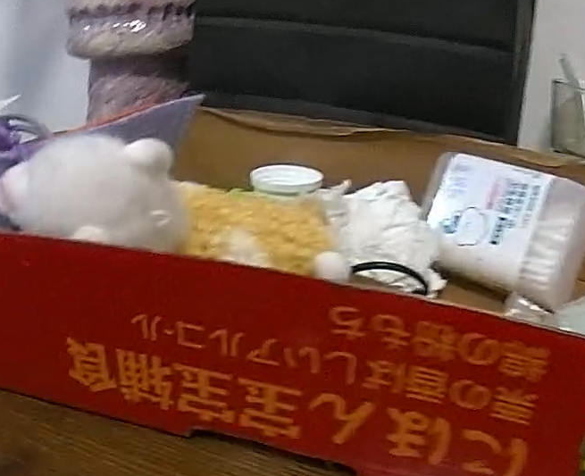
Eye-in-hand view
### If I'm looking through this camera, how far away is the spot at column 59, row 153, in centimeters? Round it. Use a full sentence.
From where the picture was taken, the spot at column 59, row 153 is about 21cm away.

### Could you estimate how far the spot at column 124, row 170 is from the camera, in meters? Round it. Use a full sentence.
From where the picture was taken, the spot at column 124, row 170 is about 0.21m away.

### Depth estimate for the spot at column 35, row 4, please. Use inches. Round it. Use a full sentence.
Looking through the camera, the spot at column 35, row 4 is about 29in away.

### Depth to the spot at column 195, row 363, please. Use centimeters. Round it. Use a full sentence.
The distance from the camera to the spot at column 195, row 363 is 20cm.

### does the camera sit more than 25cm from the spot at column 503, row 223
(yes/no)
Yes

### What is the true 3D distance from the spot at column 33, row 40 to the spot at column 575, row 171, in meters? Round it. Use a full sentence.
The Euclidean distance from the spot at column 33, row 40 to the spot at column 575, row 171 measures 0.64m.

